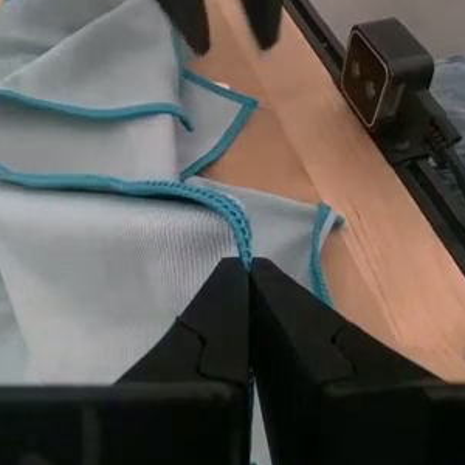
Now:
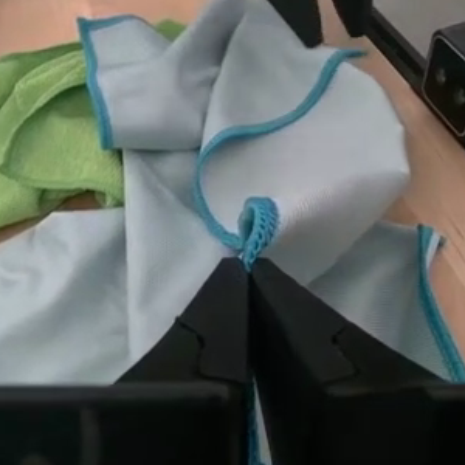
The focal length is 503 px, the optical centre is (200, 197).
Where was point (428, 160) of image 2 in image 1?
[337, 147]
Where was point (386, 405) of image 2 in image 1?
on the gripper
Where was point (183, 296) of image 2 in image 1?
[91, 256]
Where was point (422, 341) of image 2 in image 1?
hidden
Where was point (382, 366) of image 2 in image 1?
on the gripper
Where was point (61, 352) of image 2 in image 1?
out of view
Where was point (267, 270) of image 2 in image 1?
on the gripper
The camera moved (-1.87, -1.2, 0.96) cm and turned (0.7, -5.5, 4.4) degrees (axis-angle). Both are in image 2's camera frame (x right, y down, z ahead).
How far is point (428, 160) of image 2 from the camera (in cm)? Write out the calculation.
Match in image 1: (337, 147)
Lens distortion: small
With the camera's turn undone = (337, 147) rotated by (-0.7, 5.5, -4.4) degrees = (386, 139)
Disparity in x = 386 - 428 = -42 px
Pixels from centre = 386 - 200 = 186 px
Depth = (focal length * move right - pixels from centre * move ahead) / disparity = (503 * (-1.87) - 186 * 0.96) / (-42) = (-940.61 - 178.56) / (-42) = -1119.17 / (-42) = 26.6 cm
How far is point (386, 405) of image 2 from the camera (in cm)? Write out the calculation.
Match in image 1: it moves with the camera, so can't triangulate
Estimated depth: about 4.3 cm
